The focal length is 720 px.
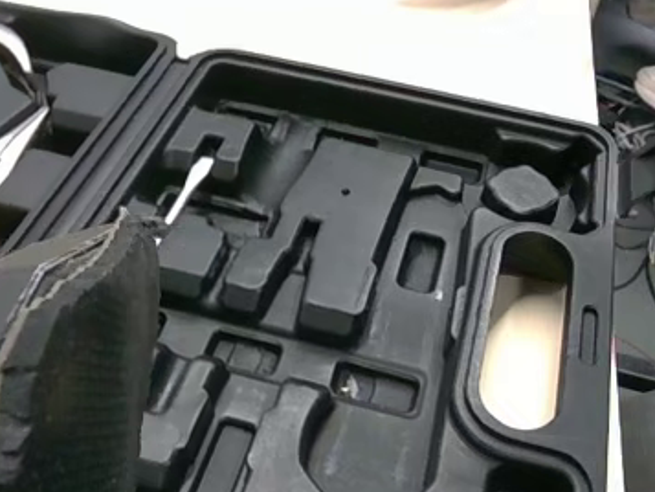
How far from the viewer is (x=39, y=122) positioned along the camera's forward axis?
307 mm

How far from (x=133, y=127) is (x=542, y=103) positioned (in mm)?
202

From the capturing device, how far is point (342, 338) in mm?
252

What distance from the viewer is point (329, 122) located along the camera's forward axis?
1.110 ft

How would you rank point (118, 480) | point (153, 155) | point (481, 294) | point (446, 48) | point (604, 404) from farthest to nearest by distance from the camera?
point (446, 48)
point (153, 155)
point (481, 294)
point (604, 404)
point (118, 480)

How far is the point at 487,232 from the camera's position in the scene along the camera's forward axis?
27.7 cm

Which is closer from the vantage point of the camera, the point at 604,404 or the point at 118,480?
the point at 118,480

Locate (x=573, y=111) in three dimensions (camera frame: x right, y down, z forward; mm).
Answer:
(125, -69, 369)

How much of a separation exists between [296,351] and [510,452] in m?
0.082

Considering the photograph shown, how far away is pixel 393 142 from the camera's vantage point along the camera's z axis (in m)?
0.333

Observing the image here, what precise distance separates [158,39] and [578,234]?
20.5cm

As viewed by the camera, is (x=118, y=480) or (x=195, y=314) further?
(x=195, y=314)

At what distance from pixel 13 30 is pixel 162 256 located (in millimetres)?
166

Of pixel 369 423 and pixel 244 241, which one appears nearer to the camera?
pixel 369 423

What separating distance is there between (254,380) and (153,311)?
5.89 inches

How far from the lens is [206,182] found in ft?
0.982

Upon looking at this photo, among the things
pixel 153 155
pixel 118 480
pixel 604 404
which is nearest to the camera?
pixel 118 480

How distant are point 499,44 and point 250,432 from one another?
0.275 meters

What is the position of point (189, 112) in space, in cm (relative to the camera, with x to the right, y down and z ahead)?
(-5.9, -5.6, 31.7)

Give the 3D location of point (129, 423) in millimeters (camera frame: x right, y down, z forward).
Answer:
(-23, 20, 83)

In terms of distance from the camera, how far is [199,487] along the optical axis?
217 mm

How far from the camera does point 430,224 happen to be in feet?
0.971

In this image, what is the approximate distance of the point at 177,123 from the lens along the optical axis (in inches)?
12.39
